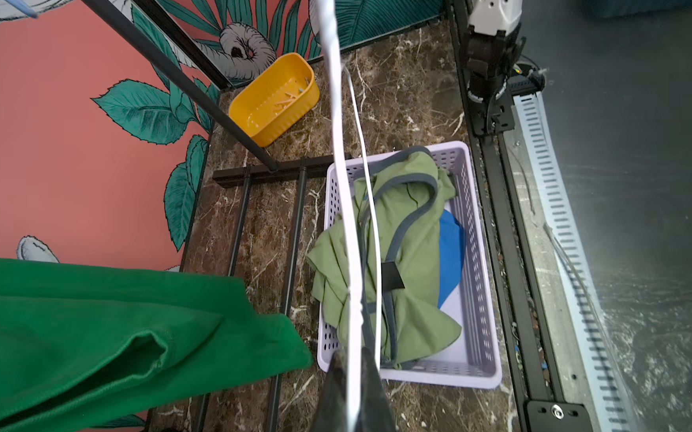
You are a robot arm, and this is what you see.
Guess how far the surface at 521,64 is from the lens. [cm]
53.2 centimetres

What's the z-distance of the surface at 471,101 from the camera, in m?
0.528 metres

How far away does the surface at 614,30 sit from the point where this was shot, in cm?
48.8 centimetres

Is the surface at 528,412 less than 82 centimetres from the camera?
yes

